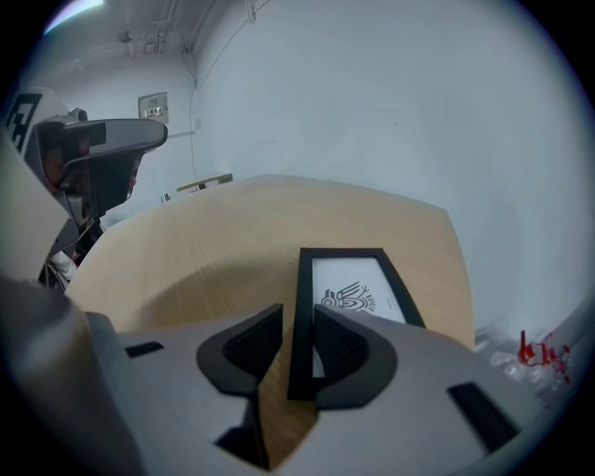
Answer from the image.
What is the distance between the camera and the spot at pixel (316,192)? Measure in mm.
That's 430 mm.
The spot at pixel (258,218) — depth? Measure in mm.
It's about 296 mm away.
If I drew a straight line from the spot at pixel (258,218) to the spot at pixel (406,167), how long would it be? Measure in mm.
About 477 mm.
Less than 100 mm from the camera: is that where the spot at pixel (390,224) is?
no
The spot at pixel (309,293) is less than 90 mm from camera, true?
no
